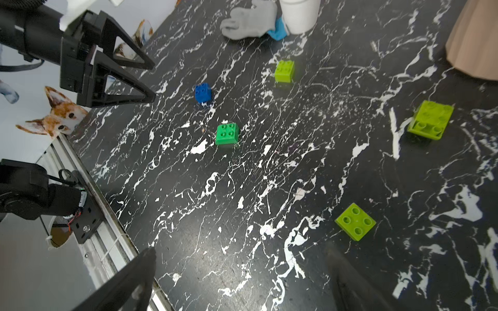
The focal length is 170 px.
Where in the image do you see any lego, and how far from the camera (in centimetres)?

(227, 134), 34.2cm

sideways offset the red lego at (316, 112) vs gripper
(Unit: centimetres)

I don't see a red lego.

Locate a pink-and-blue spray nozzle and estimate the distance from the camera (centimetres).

The camera can't see the pink-and-blue spray nozzle from here.

